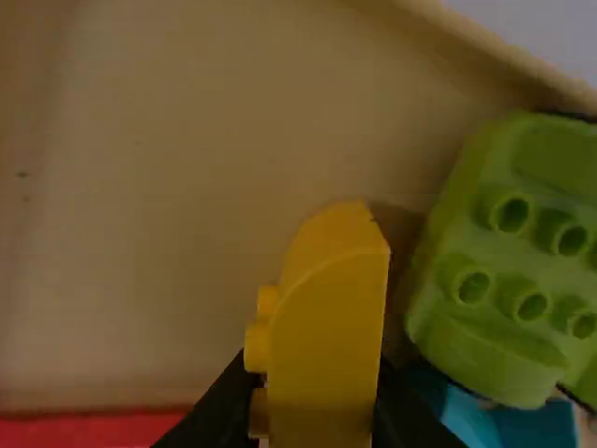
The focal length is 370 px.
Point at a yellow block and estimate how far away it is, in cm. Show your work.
Position in the image: (326, 327)
Edges: (254, 319), (383, 331)
Apparent size = sqrt((383 - 254)^2 + (331 - 319)^2) = 130 px
Real size ≈ 2.4 cm
Depth = focal length * real size / apparent size = 370 * 2.4 / 130 = 6.8 cm
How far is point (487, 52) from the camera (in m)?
0.081
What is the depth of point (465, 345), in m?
0.072
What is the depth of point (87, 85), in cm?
7.3
